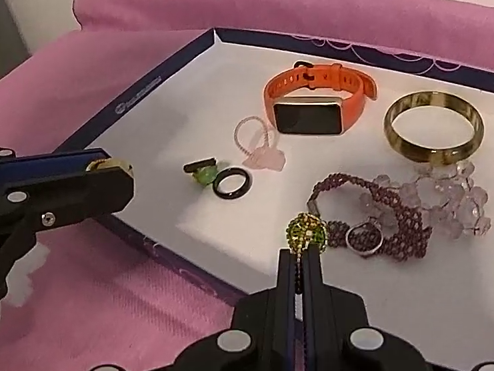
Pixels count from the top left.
the orange watch at (297, 115) - width: 0.075 metres
depth at the orange watch at (297, 115): 0.247 metres
